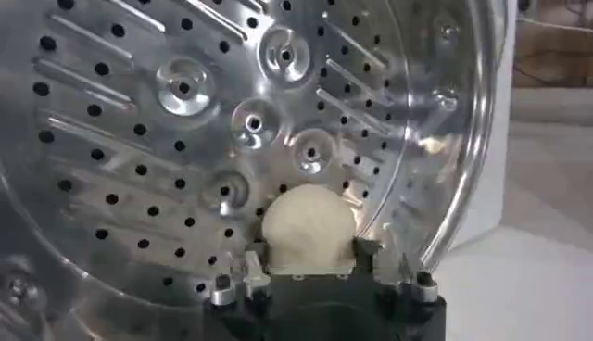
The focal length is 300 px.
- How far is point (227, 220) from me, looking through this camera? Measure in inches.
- 8.7 in
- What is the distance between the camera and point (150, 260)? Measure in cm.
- 20.0 cm
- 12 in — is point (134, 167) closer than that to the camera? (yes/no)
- yes
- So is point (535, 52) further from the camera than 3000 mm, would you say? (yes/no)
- no
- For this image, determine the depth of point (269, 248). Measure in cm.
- 18.8 cm
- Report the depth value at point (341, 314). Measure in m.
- 0.112 m
